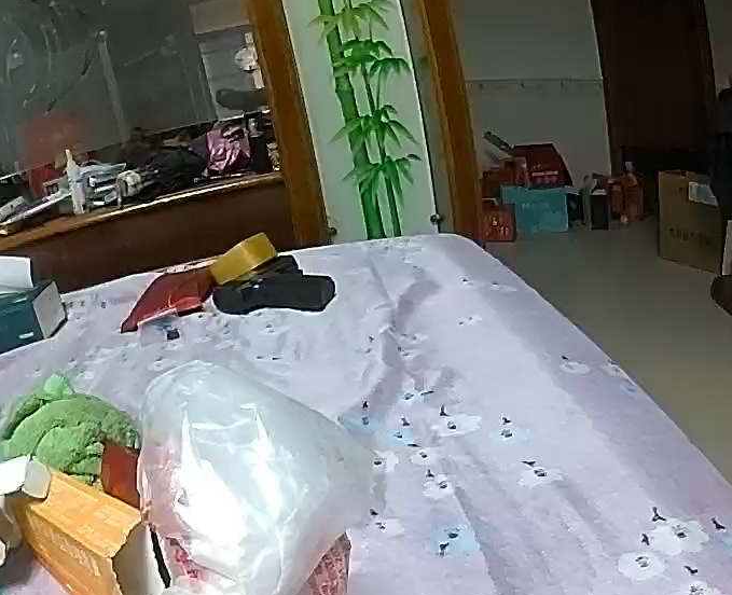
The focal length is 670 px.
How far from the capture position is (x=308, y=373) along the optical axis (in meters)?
0.460

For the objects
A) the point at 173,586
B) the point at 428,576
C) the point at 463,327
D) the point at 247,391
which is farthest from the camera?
the point at 463,327

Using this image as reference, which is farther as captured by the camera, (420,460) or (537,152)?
(537,152)

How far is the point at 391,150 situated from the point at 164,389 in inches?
42.08

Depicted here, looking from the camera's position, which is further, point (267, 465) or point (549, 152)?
point (549, 152)

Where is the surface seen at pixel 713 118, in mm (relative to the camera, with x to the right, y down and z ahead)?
(1542, -899, 2602)

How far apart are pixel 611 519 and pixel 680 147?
188.97 inches

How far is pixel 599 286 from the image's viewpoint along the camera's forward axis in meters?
3.076

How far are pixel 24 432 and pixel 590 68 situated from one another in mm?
4736

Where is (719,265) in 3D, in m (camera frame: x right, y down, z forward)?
(1.808, -0.292, 3.079)

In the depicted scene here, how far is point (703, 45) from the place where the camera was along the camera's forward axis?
4194mm

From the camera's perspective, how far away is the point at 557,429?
0.345m

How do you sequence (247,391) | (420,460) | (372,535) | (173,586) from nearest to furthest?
(173,586), (247,391), (372,535), (420,460)

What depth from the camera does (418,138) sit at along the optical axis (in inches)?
45.50

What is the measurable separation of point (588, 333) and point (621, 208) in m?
2.056

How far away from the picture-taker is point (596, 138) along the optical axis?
4453 mm

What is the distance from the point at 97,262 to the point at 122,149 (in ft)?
0.726

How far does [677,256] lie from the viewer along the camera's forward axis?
3.353 meters

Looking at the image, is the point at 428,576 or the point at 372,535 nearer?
the point at 428,576

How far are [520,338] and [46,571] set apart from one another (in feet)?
1.145

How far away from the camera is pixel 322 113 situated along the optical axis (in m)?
1.127

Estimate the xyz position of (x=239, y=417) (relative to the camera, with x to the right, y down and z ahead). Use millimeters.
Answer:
(-24, 23, 125)

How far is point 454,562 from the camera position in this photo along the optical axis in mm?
251
